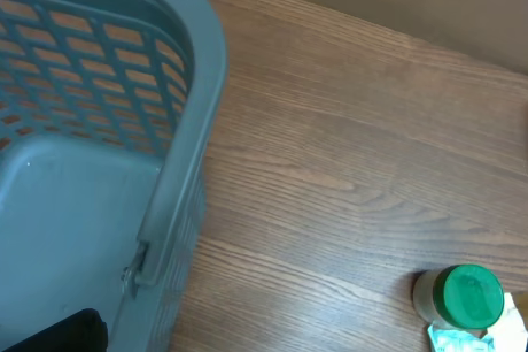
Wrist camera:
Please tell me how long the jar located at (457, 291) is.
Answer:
9.7 cm.
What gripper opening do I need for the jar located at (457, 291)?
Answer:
6.1 cm.
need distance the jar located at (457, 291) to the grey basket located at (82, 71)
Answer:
39.0 cm.
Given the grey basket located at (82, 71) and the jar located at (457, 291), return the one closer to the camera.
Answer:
The grey basket.
